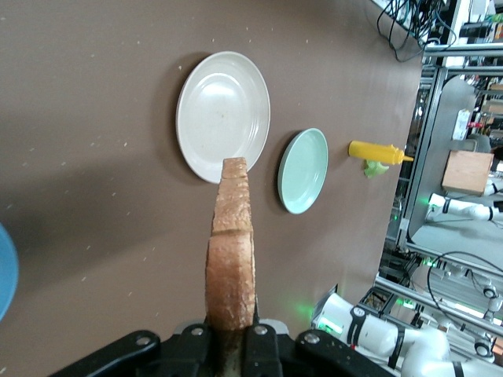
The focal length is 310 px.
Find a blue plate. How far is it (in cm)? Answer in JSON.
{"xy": [304, 161], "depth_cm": 73.5}
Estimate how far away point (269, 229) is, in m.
0.70
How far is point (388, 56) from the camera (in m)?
1.03
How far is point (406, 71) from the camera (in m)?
1.23
